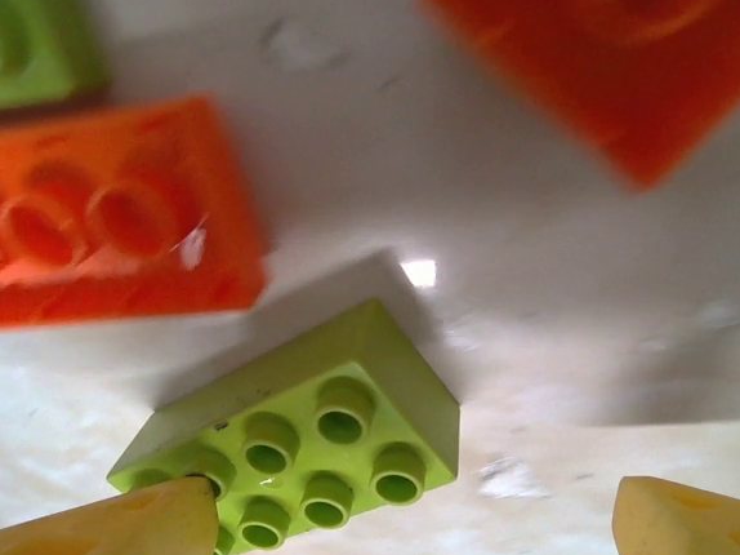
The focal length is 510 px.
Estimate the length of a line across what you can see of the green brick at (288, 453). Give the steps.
True span: about 3.6 cm
Opposite edges: (243, 365), (327, 527)
Span in the image = sqrt((327 - 243)^2 + (527 - 365)^2) = 182 px
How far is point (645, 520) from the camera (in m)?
0.082
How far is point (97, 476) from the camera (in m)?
0.132
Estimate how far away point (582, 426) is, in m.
0.106
